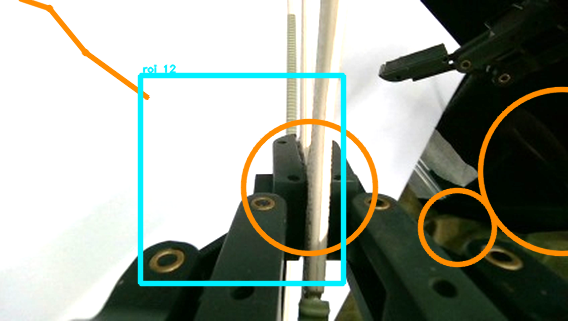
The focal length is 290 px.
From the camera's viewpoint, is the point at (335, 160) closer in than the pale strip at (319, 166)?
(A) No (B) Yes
A
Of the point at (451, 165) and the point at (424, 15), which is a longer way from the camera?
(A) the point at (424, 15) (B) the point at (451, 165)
B
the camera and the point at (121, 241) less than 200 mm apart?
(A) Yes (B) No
A
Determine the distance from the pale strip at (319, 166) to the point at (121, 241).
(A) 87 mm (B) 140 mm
B
